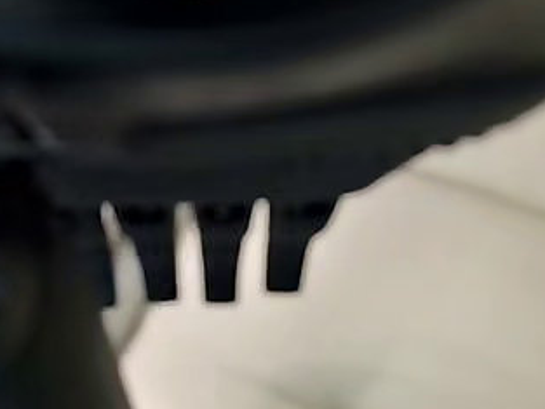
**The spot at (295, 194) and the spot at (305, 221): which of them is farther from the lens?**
the spot at (305, 221)

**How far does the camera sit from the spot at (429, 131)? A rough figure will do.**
66 millimeters

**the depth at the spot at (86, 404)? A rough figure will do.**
64 millimeters

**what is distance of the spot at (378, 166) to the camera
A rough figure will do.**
72 millimeters

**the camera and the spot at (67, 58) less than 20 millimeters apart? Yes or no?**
no

